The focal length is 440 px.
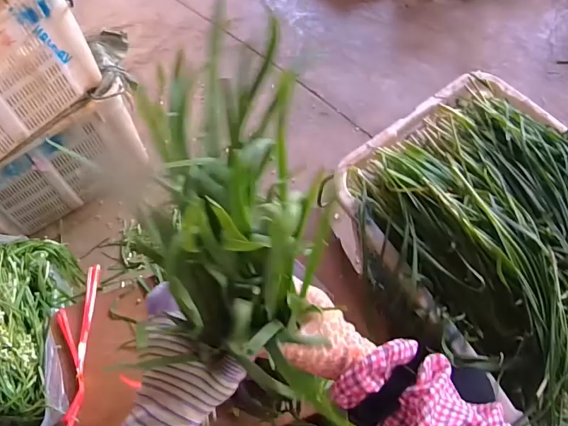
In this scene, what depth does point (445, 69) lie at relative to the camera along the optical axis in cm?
149.4

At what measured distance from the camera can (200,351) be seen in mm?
332

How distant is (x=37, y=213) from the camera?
1.288 metres

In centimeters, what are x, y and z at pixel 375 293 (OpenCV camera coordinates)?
(16.3, 13.9, 74.0)

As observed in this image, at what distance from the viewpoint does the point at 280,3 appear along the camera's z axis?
1.959 metres

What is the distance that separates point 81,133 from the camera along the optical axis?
1.176 m

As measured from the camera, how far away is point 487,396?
50.2 cm

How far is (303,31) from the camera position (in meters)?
1.816

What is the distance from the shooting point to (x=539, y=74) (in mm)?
1360

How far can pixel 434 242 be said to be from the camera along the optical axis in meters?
0.666
